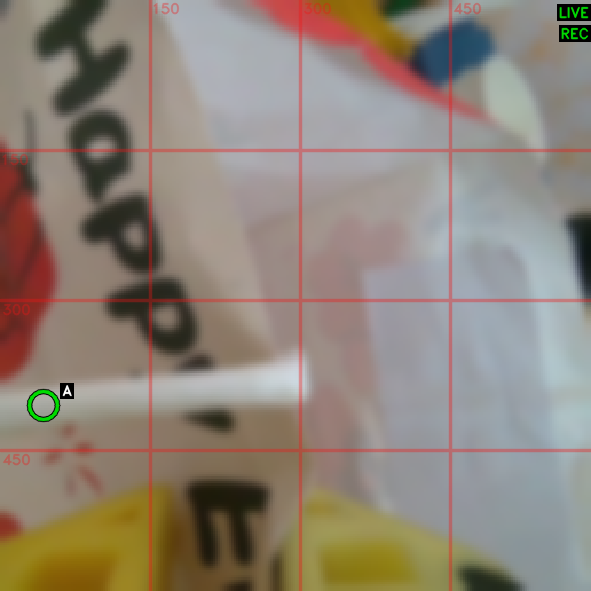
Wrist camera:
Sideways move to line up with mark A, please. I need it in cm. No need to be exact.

left by 2 centimetres

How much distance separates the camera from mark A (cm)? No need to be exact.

7 centimetres

